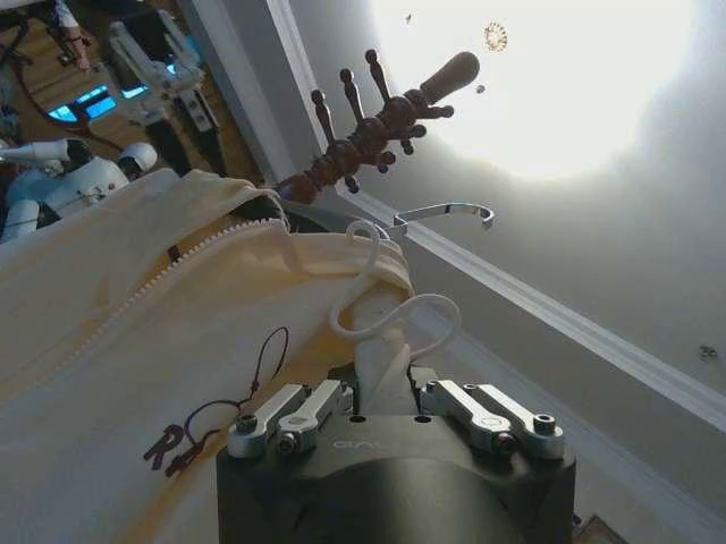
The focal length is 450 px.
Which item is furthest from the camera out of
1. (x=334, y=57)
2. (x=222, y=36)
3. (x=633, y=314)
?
(x=222, y=36)

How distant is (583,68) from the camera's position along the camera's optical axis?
5.819 feet

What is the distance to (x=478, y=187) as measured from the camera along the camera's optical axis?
110.25 inches

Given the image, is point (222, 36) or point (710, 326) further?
point (222, 36)

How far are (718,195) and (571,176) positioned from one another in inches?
24.32

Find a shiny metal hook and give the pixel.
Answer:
(459,209)

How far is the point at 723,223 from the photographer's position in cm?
172.8

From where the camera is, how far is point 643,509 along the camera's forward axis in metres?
2.912

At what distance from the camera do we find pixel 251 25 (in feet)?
11.847

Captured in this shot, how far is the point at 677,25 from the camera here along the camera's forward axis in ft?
4.738

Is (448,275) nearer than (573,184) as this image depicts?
No

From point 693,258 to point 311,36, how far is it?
2.795 meters

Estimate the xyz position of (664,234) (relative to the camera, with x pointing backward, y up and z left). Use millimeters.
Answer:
(-1958, 184, -1367)

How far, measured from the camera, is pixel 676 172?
1.743m

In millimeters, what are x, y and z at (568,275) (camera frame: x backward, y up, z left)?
(-2646, -4, -1266)

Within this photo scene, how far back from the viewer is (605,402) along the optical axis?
9.651ft

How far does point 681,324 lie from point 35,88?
4980mm

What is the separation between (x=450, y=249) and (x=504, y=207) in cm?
81.9
